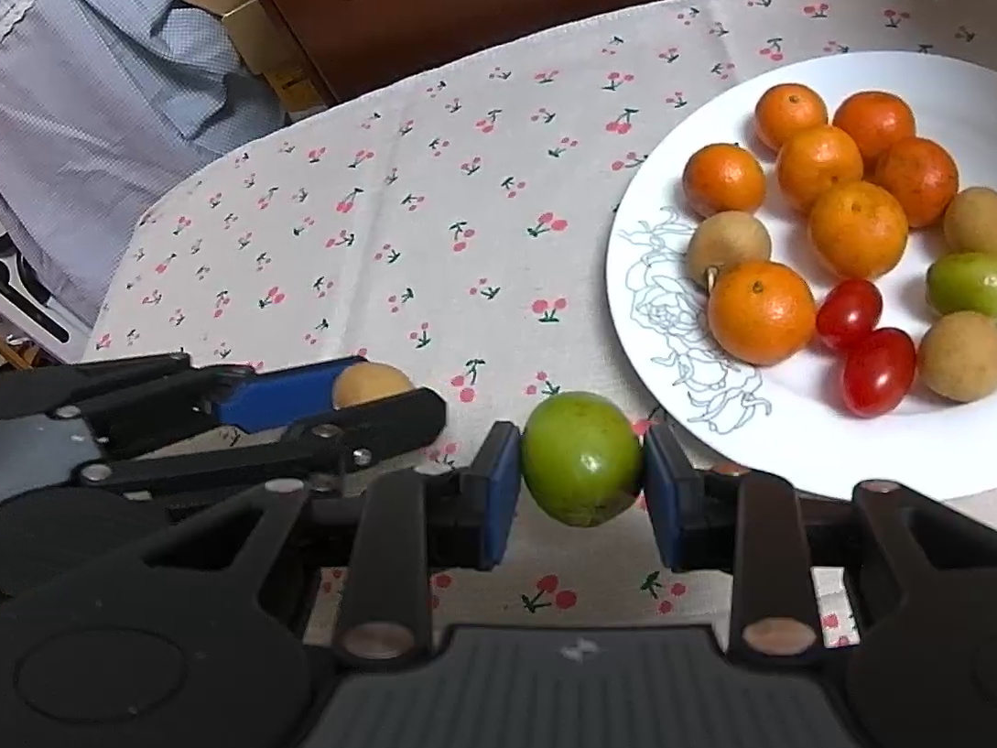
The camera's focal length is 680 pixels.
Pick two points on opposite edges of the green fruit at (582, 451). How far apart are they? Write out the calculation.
Actual size ~ 2.9 cm
Edges: (582, 392), (582, 527)
Apparent size = 527 - 392 = 135 px
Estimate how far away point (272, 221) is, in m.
0.377
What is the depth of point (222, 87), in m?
0.600
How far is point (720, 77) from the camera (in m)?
0.324
